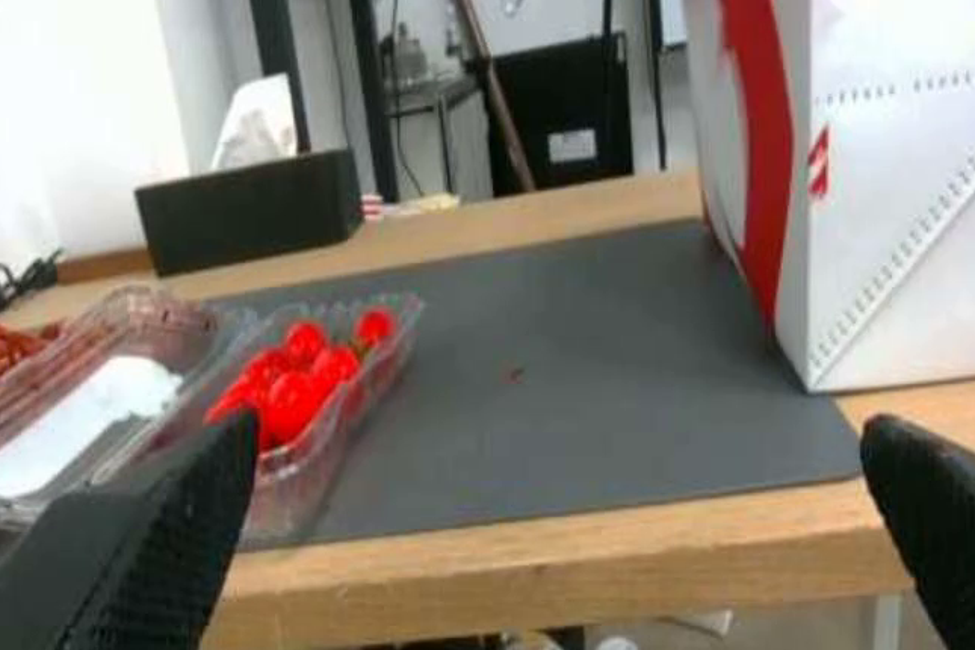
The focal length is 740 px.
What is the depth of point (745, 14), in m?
0.34
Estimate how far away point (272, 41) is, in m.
1.01
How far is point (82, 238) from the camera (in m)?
0.93
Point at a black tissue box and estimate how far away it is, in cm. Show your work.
Pixel: (283, 204)
Edges: (146, 233), (359, 190)
Apparent size = √((359 - 146)² + (233 - 190)²) = 217 px
Physical size ≈ 24.2 cm
Distance from the camera = focal length × physical size / apparent size = 740 × 24.2 / 217 = 82.5 cm
